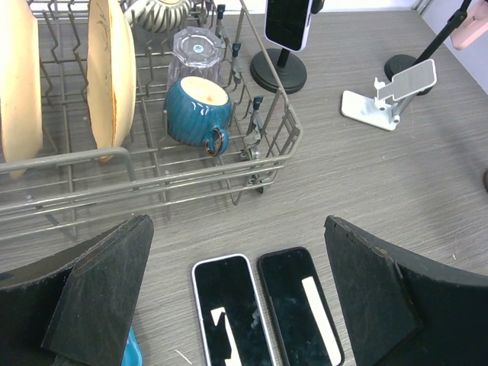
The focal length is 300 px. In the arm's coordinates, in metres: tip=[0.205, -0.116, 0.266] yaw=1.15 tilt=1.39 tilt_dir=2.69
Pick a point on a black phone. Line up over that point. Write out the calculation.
Black phone: at (307, 337)
Going straight down, the gripper lands at: (204, 298)
Offset right in the picture ~ 0.127 m
Offset up in the picture ~ -0.043 m
Picture right, in the arm's axes = (cos(yaw), sin(yaw)) = (cos(1.15), sin(1.15)) = (0.408, 0.913)
Picture up, in the arm's axes = (-sin(yaw), cos(yaw)) = (-0.913, 0.408)
Move = offset right * picture right + offset up * picture up = 0.127 * (0.408, 0.913) + (-0.043) * (-0.913, 0.408) = (0.091, 0.098) m
Target = tip + move = (0.205, -0.116) + (0.091, 0.098) = (0.296, -0.018) m
Distance to move = sqrt(0.091**2 + 0.098**2) = 0.134 m
Lined up before the move (within 0.02 m)? 0.134 >= 0.02, so no
